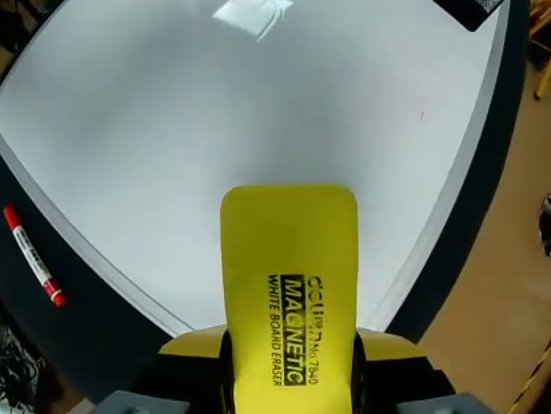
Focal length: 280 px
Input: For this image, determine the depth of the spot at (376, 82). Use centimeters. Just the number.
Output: 22.8
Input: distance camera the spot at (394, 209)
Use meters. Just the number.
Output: 0.218
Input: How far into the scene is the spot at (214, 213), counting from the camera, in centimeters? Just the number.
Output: 21.9
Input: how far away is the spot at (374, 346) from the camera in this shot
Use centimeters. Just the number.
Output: 8.5
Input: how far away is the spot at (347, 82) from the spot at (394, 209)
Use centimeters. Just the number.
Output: 11.9
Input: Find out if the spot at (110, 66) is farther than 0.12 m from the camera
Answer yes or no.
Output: Yes.
